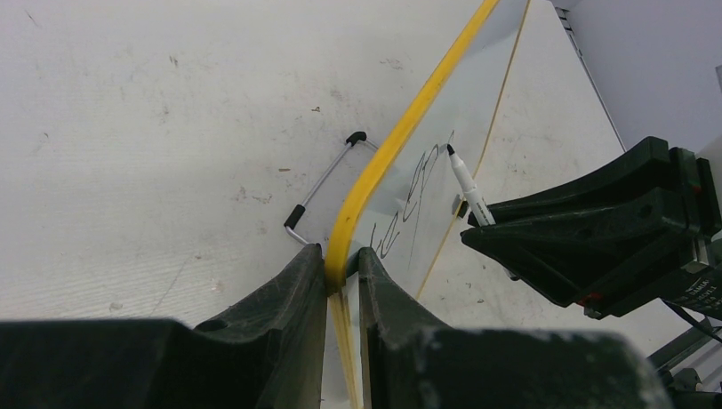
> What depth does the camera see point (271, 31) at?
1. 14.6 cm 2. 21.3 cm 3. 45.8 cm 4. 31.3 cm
3
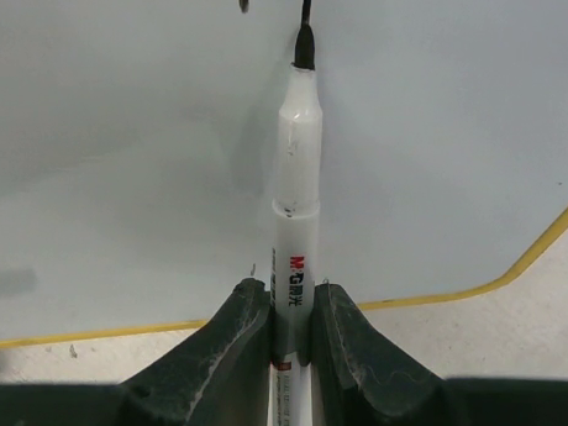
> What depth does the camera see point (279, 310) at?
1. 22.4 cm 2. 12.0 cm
2
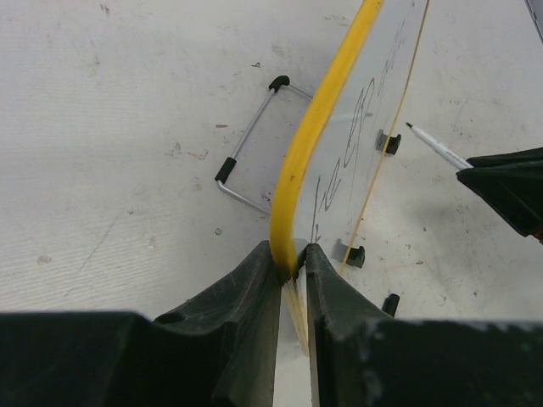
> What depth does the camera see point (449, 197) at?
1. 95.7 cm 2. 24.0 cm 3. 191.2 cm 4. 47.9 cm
4
